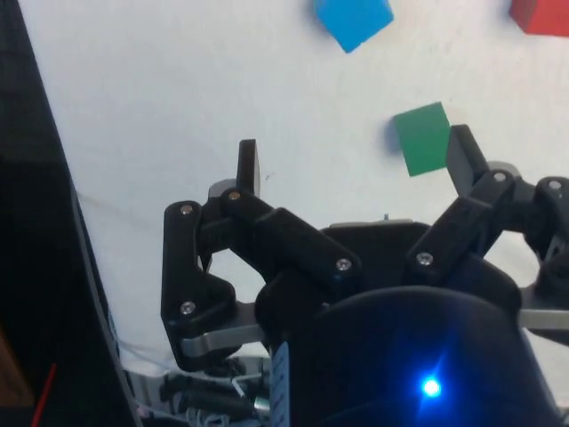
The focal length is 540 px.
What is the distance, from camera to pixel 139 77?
554 mm

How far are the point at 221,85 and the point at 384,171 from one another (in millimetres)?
209

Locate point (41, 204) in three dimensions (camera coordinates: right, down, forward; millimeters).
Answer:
(-692, -53, 1539)

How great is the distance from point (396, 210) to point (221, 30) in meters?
0.30

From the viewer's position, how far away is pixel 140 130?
1.951 ft

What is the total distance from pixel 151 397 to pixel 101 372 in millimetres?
219

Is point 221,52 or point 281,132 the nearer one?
point 221,52

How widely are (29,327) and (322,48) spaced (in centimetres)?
98.7

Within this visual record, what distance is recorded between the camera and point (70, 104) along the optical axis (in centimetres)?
57.5

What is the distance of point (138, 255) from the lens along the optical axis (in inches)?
28.54

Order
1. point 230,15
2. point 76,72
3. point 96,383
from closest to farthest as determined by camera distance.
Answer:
1. point 230,15
2. point 76,72
3. point 96,383

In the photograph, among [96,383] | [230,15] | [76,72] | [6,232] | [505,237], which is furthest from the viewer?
[6,232]

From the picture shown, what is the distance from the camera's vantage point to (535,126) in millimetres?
585

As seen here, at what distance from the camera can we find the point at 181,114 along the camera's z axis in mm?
581

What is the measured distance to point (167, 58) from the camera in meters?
0.54

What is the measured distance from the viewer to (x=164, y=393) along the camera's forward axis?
3.026 ft

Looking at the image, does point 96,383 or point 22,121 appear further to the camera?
point 22,121

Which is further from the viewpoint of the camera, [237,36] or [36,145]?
[36,145]

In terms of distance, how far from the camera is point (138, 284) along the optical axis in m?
0.76

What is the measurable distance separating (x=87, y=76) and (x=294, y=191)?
0.26 meters

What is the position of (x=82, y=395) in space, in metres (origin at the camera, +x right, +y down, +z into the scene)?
(-0.398, 0.336, 1.065)

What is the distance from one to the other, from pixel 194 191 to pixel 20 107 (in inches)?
42.29

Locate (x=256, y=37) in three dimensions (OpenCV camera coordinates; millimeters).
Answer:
(-29, -179, 524)
